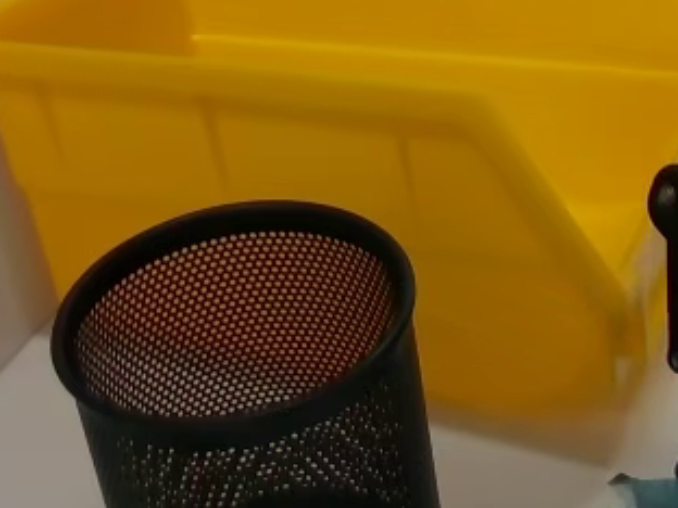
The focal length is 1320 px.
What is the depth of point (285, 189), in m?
0.384
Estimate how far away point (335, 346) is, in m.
0.335
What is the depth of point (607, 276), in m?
0.341
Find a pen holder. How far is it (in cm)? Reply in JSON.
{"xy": [250, 430], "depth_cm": 26.1}
